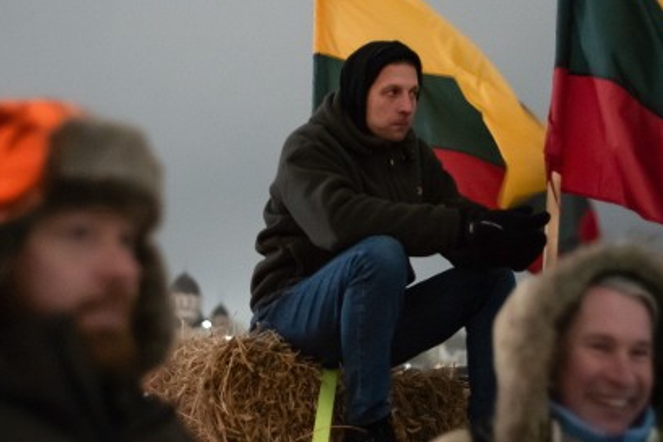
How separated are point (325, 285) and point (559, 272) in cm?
231

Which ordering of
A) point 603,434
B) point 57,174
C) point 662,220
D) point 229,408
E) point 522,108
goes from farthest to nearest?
1. point 522,108
2. point 662,220
3. point 229,408
4. point 603,434
5. point 57,174

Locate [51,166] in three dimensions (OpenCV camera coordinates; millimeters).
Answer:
(-418, -81, 3646)

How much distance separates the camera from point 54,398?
3439mm

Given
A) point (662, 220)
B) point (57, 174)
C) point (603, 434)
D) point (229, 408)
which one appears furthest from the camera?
point (662, 220)

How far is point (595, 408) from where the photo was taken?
5.75 meters

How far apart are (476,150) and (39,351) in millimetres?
11419

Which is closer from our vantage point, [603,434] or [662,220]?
[603,434]

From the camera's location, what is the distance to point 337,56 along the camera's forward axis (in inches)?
580

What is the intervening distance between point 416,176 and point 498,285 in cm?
67

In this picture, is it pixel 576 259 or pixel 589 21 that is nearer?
pixel 576 259

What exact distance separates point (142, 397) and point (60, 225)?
0.38 metres

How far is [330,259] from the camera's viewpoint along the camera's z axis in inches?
348

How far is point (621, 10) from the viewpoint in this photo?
39.1 feet

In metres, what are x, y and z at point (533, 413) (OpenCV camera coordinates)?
(0.46, 0.44, 5.55)

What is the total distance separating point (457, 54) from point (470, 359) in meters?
6.71

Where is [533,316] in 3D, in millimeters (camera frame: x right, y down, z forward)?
(480, 225, 5797)

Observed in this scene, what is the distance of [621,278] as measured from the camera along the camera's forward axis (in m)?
6.12

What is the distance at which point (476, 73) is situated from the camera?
1505 centimetres

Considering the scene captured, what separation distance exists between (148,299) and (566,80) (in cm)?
765

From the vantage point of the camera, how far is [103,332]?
3713mm

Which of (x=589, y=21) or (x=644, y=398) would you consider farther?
(x=589, y=21)

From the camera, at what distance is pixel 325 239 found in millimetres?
8351
